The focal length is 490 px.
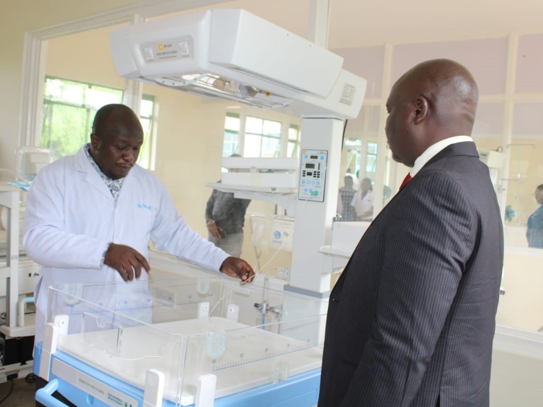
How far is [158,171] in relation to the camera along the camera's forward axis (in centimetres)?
391

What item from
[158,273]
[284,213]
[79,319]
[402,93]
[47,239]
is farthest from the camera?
[284,213]

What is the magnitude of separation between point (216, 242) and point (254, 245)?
2.08 ft

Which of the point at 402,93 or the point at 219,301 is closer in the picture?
the point at 402,93

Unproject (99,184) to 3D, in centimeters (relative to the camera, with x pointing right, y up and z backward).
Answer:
(-63, 7, -179)

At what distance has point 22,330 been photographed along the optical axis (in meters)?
2.70

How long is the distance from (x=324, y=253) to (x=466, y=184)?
1258 mm

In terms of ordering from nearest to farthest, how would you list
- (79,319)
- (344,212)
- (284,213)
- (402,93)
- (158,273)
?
(402,93)
(79,319)
(158,273)
(284,213)
(344,212)

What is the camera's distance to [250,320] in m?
1.64

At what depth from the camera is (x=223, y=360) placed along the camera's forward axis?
111cm

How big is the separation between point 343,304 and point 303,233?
3.90 ft

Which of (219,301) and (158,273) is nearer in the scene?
(219,301)

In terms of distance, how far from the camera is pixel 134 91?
3.62 meters

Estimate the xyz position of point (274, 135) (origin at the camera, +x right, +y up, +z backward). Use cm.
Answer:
(2, 49, -347)

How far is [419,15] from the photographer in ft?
11.2

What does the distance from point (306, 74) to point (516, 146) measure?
2.71 m

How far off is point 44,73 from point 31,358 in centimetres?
281

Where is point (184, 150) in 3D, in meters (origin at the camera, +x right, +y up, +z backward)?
(-0.69, 0.42, -3.84)

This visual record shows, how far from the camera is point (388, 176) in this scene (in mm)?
4306

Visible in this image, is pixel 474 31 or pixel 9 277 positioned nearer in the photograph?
pixel 9 277

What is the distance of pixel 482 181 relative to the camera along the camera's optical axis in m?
0.81

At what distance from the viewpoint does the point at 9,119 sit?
15.7 feet

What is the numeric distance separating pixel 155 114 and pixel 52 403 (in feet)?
9.82
